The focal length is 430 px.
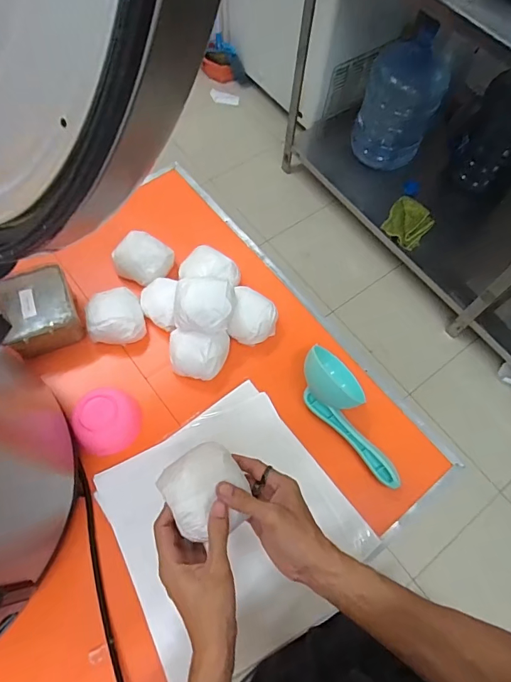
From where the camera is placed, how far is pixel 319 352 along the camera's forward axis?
22.96 inches

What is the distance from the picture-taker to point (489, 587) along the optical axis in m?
1.176

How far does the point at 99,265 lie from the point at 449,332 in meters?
1.222

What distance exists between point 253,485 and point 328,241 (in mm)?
1539

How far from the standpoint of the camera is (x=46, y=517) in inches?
18.72

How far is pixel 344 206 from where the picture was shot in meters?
1.701

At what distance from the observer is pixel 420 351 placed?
5.260 feet

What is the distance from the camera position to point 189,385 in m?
0.620

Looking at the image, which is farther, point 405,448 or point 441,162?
point 441,162

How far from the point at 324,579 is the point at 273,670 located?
0.131 meters

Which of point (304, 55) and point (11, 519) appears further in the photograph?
point (304, 55)

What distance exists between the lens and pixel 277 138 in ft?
5.979

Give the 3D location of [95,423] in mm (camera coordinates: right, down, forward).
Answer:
(-198, 102, 530)

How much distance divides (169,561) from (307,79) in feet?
5.690

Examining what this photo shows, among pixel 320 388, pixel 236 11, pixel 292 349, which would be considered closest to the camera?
pixel 320 388

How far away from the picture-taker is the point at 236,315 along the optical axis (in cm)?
61.6

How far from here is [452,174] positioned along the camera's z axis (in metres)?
1.607

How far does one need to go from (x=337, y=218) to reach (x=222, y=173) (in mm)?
548

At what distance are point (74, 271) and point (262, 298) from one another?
31.4 cm

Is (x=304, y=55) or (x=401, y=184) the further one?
(x=401, y=184)

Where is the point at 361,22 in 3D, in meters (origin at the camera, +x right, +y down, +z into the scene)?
(0.360, -1.077, 1.445)

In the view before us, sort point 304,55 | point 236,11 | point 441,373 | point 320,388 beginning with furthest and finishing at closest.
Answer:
point 236,11 > point 441,373 > point 304,55 > point 320,388

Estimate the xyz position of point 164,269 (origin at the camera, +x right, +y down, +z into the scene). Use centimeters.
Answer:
(-14.0, -10.9, 65.5)
